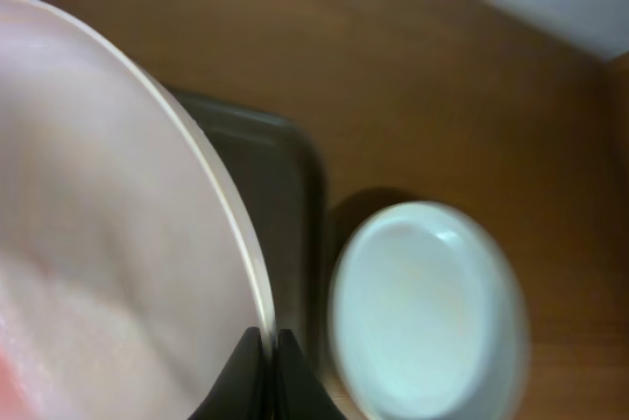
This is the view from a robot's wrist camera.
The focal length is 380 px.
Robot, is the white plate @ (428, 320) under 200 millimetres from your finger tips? no
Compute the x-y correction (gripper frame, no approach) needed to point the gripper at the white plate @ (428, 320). right 134 millimetres and down 146 millimetres
